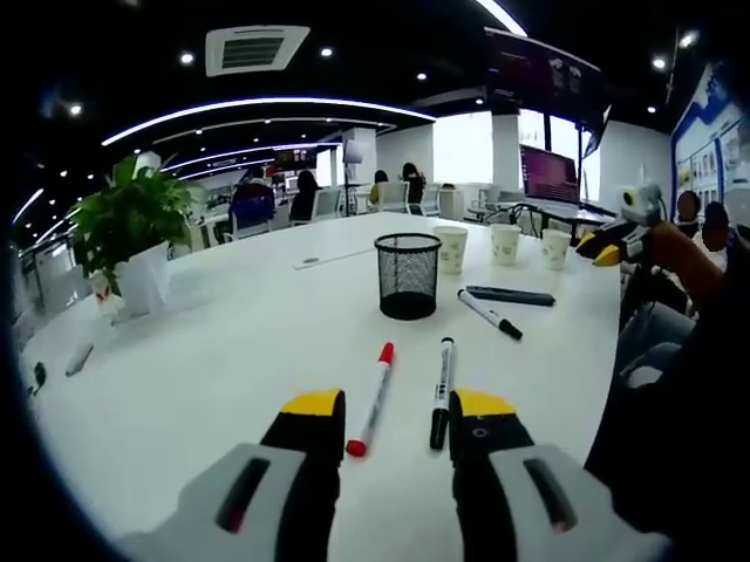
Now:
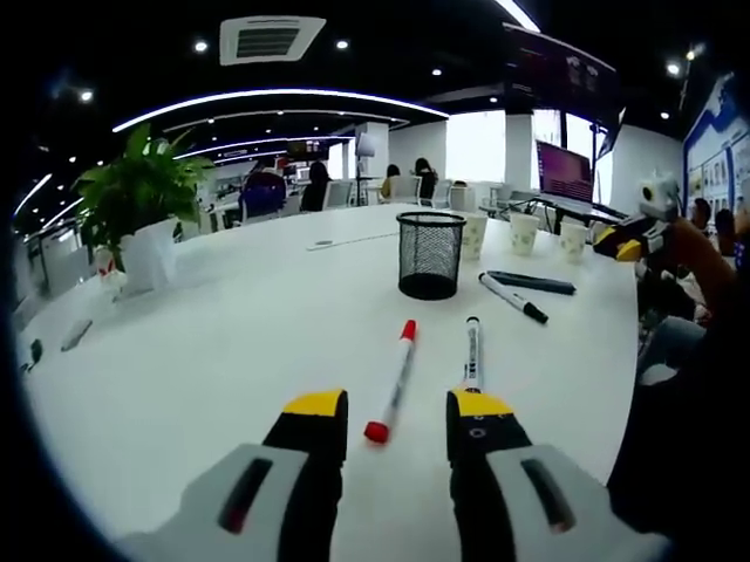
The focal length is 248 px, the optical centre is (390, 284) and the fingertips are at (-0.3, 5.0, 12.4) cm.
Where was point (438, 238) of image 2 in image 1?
[416, 261]
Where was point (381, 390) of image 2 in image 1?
[360, 410]
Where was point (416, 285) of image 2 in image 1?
[396, 304]
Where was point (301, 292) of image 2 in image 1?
[290, 314]
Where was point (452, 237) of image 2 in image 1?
[429, 259]
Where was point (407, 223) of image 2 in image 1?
[384, 248]
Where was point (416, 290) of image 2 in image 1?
[396, 310]
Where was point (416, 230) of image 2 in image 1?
[394, 253]
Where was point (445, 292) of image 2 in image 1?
[424, 311]
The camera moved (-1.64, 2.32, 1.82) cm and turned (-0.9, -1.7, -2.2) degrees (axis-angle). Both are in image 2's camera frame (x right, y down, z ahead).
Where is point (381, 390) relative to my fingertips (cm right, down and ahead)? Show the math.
In image 1: (360, 410)
Lens distortion: too large to triangulate
Estimated depth ≈ 17.0 cm
Right of the camera ≈ -0.7 cm
Down from the camera ≈ 7.7 cm
From the fingertips = (right, down, depth) − fingertips = (-0.7, 7.7, 17.0) − (-0.3, 5.0, 12.4) = (-0.4, 2.7, 4.6) cm
Between the fingers? no
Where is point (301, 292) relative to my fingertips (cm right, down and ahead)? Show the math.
In image 1: (290, 314)
Lens distortion: too large to triangulate
Estimated depth ≈ 33.2 cm
Right of the camera ≈ -12.4 cm
Down from the camera ≈ 1.1 cm
From the fingertips = (right, down, depth) − fingertips = (-12.4, 1.1, 33.2) − (-0.3, 5.0, 12.4) = (-12.1, -3.9, 20.8) cm
Between the fingers? no
